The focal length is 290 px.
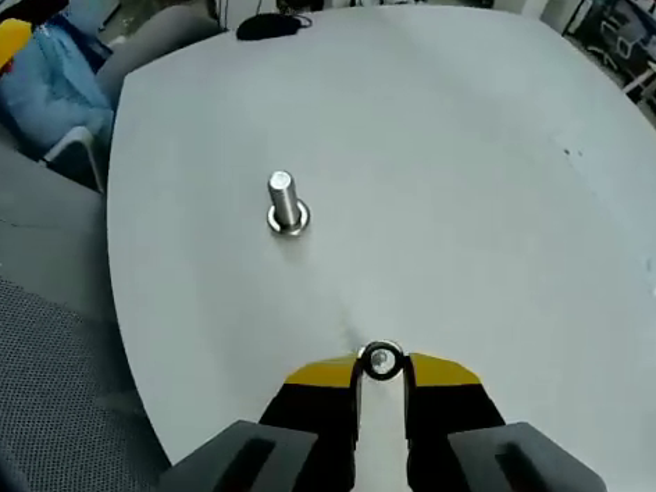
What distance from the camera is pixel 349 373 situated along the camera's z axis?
0.299 feet

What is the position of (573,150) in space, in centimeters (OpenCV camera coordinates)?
(36.5, -14.1, 31.0)

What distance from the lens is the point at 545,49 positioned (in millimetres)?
464

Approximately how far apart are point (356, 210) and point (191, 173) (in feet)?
0.597

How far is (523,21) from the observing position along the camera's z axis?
1.776 feet

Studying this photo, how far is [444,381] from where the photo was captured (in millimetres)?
81

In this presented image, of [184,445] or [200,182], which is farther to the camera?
[200,182]

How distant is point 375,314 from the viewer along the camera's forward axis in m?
0.229

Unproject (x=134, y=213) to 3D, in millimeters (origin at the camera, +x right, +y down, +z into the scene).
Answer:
(-213, -30, 268)

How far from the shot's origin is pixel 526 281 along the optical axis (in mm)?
236

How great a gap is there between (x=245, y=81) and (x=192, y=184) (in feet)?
0.578

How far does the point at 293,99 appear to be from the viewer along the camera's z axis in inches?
13.00

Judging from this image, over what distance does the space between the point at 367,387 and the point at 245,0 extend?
1.906 m

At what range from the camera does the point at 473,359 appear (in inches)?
8.30

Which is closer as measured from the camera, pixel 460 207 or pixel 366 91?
pixel 460 207

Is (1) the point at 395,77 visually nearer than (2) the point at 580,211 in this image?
No

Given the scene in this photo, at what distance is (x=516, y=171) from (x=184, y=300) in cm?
37.9

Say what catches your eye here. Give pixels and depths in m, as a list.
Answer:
- big white desk (489, 145): 0.304 m
- short shiny metal stud (284, 200): 0.212 m
- black computer mouse (270, 24): 0.389 m
